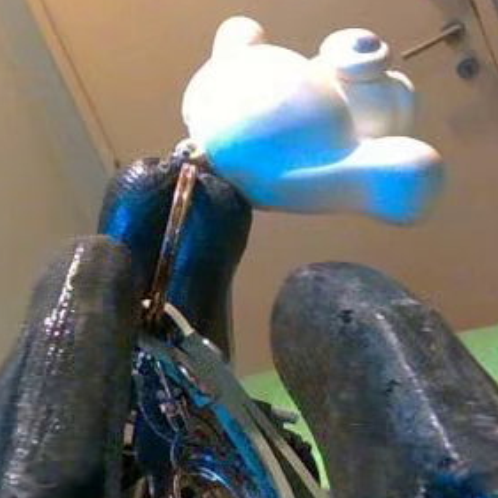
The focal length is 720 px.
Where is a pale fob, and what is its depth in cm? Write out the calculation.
Position in the image: (303, 130)
Opposite edges: (182, 105), (408, 129)
Size in the image = √((408 - 182)² + (129 - 105)²) = 227 px
Real size ≈ 4.3 cm
Depth = focal length · real size / size in the image = 720 · 4.3 / 227 = 13.6 cm
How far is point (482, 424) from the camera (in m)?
0.064
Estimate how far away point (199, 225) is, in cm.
13.3
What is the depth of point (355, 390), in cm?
7.6
